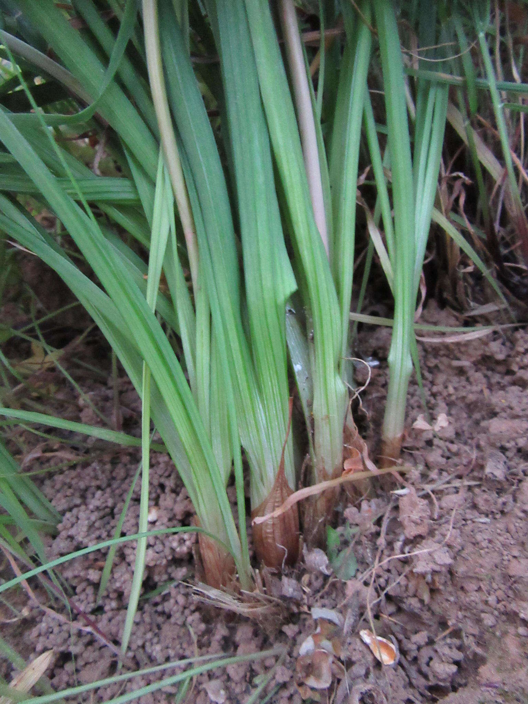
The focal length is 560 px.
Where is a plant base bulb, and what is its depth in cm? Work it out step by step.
Pixel: (276, 528)
Edges: (276, 569), (282, 468)
Size in pixels = √((282 − 276)² + (569 − 468)²) = 101 px
Physical size ≈ 3.0 cm
Distance = focal length × physical size ÷ size in pixels = 560 × 3.0 ÷ 101 = 16.6 cm
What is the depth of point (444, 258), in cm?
20.2
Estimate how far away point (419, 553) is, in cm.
15.3
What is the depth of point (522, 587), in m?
0.14
